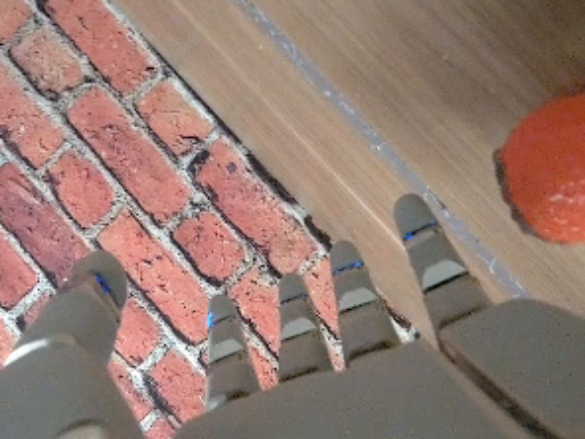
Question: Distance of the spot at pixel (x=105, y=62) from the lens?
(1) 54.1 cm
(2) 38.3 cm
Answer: 1

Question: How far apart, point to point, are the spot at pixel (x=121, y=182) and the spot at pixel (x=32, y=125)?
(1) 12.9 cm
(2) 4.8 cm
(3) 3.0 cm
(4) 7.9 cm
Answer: 1

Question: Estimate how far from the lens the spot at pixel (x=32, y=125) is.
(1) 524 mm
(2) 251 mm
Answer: 1

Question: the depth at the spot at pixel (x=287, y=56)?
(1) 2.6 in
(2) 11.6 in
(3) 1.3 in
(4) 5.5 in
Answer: 2

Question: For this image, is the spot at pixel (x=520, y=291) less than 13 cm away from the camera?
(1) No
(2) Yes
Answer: 1

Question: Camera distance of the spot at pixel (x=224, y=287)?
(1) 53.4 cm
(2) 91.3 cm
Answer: 1

